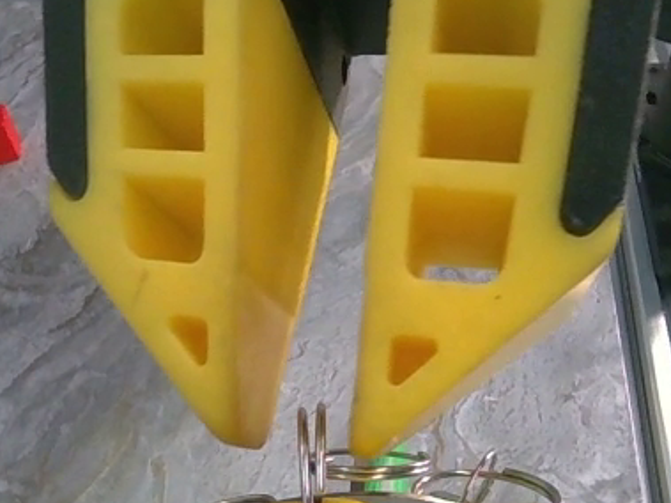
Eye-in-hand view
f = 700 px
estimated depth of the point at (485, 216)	8 centimeters
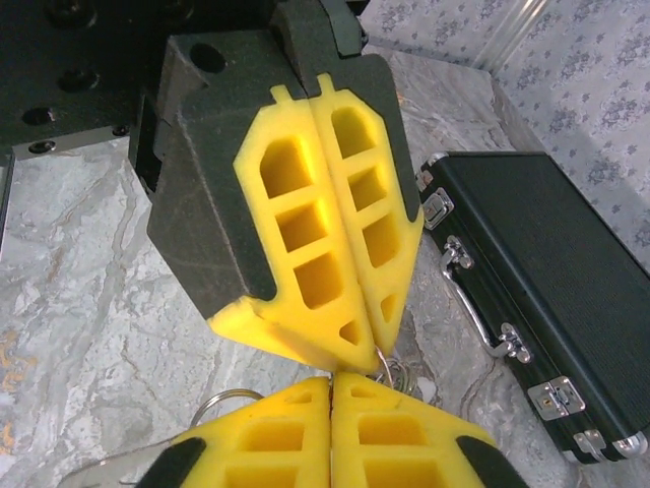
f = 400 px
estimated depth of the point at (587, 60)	62 centimeters
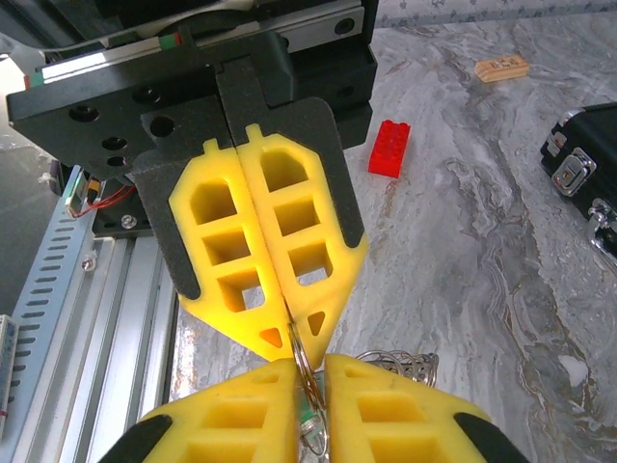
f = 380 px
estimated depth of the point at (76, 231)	35 centimeters
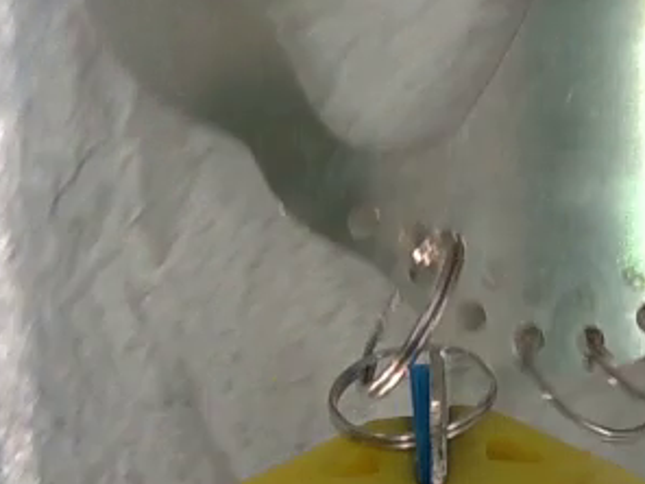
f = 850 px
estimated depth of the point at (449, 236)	13 centimeters
